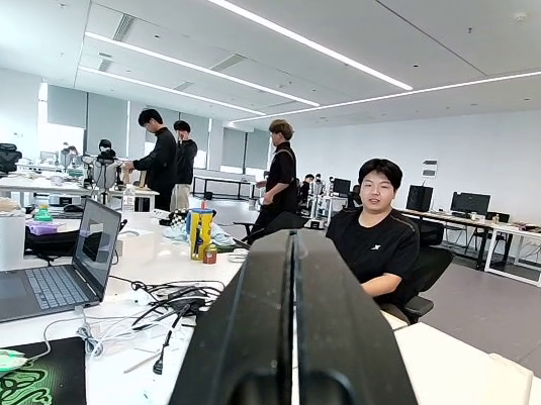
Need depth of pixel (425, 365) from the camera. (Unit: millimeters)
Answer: About 630 mm.
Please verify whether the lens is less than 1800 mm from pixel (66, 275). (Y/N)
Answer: Y.
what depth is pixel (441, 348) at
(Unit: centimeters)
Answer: About 69.9 cm.
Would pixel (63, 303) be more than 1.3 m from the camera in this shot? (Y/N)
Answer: N.
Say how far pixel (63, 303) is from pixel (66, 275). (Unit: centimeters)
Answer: About 20.0 cm.
